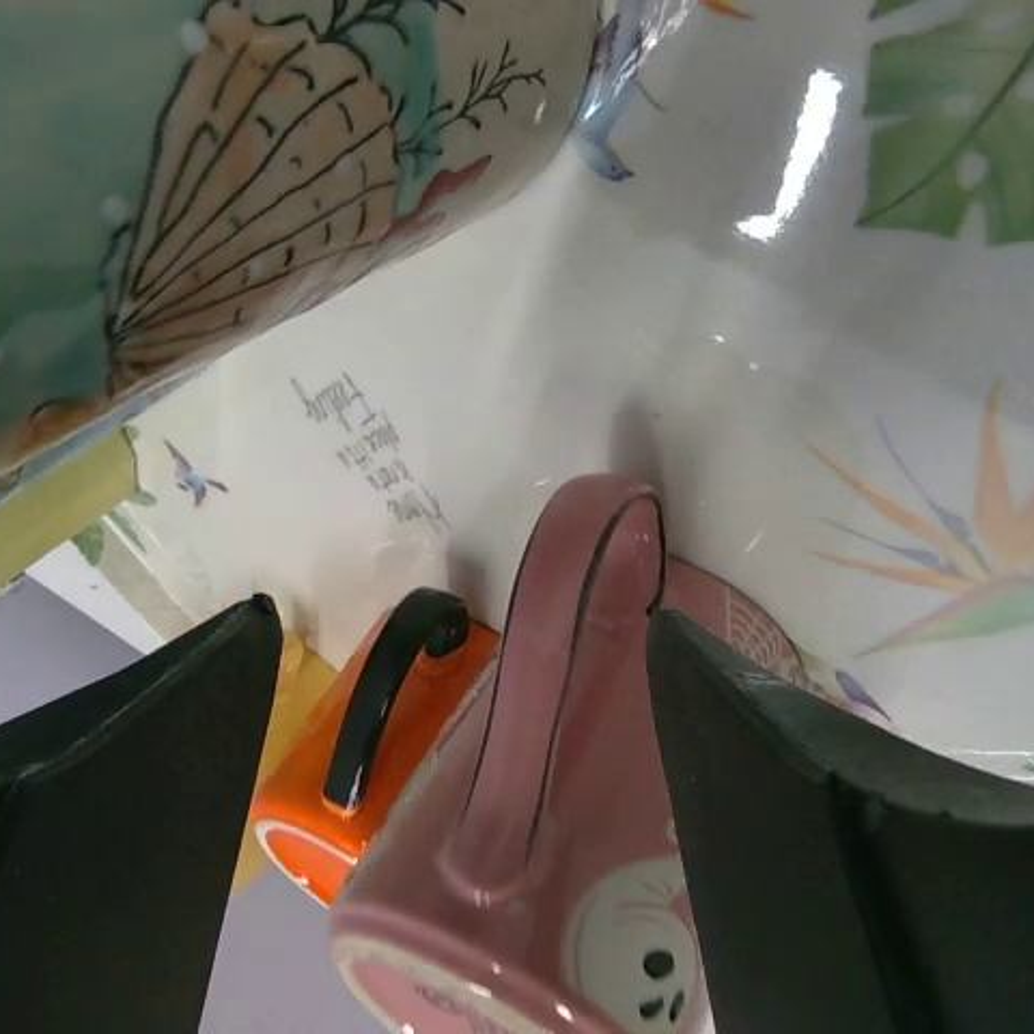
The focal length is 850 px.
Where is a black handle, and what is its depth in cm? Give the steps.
Position in the image: (431, 623)
Edges: (323, 788), (449, 595)
Size in pixels = √((449 − 323)² + (788 − 595)²) = 230 px
Actual size ≈ 6.8 cm
Distance from the camera = focal length × actual size ÷ size in pixels = 850 × 6.8 ÷ 230 = 25.1 cm
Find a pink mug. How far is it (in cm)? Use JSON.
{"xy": [513, 903], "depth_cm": 16.0}
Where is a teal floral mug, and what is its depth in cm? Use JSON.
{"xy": [67, 199], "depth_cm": 8.2}
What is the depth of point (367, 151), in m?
0.114
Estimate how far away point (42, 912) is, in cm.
7.5
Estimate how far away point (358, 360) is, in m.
0.239
